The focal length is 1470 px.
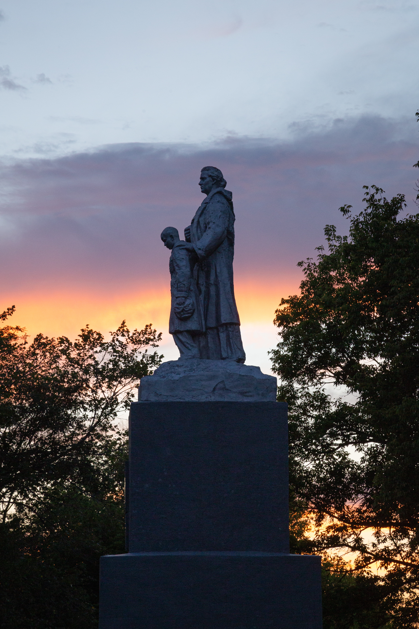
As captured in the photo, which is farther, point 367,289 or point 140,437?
point 367,289

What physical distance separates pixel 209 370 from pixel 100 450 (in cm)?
2360

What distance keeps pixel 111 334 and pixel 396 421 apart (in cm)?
883

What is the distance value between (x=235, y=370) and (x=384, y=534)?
2697 cm

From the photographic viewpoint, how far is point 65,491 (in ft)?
123

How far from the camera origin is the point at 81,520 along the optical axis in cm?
3482

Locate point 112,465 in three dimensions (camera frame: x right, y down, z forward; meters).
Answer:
(-2.35, 3.66, 35.54)

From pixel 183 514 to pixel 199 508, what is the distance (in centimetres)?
14

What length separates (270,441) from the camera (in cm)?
1237

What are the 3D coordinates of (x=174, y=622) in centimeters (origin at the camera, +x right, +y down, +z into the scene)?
(-27, 238, 1130)

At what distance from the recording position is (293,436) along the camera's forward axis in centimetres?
4276

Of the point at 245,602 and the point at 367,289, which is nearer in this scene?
the point at 245,602

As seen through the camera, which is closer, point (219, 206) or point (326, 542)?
point (219, 206)

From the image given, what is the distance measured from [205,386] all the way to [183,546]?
1481 mm

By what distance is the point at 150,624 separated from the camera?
1129 cm

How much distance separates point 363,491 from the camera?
41.5 m

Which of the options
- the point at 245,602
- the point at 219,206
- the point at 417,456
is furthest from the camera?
the point at 417,456

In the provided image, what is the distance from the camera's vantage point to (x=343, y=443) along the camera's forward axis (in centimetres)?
4222

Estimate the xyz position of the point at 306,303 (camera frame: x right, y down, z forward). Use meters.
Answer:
(3.10, -0.36, 47.08)

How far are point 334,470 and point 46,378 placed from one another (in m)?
9.70

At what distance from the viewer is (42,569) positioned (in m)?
34.0

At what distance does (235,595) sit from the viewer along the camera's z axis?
1143cm

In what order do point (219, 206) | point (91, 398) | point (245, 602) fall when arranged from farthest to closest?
point (91, 398) → point (219, 206) → point (245, 602)
